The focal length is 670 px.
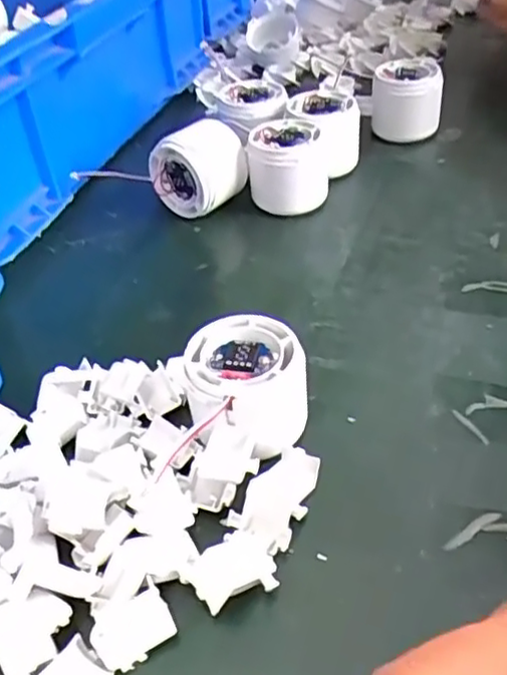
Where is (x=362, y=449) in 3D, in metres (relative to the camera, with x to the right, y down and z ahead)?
(0.055, 0.057, 0.333)

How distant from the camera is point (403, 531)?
0.958ft

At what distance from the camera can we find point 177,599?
273 millimetres

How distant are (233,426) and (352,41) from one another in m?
0.56

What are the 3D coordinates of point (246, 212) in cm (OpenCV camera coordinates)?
(-0.5, -9.5, 51.9)

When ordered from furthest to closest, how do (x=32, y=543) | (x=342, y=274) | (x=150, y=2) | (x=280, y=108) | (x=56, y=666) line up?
(x=150, y=2) > (x=280, y=108) > (x=342, y=274) > (x=32, y=543) > (x=56, y=666)

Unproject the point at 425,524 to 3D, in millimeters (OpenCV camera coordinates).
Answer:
(77, 84, 293)

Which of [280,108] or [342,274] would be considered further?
[280,108]

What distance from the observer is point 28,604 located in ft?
0.88

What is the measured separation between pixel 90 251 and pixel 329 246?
0.561 feet

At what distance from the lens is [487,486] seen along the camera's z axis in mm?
304

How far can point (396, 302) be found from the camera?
414 millimetres

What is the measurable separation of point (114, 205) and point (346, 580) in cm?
35.1

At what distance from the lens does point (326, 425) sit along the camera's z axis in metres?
0.35

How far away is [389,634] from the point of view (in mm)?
259

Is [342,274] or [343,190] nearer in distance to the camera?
[342,274]

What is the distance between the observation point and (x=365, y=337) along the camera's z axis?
1.289ft

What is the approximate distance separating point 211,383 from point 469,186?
322 millimetres

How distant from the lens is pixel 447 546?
0.932 ft

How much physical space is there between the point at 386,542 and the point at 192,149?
1.011 feet

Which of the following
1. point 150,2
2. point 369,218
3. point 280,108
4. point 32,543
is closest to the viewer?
point 32,543

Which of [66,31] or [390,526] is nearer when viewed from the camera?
[390,526]

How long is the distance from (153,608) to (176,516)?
4.1 cm
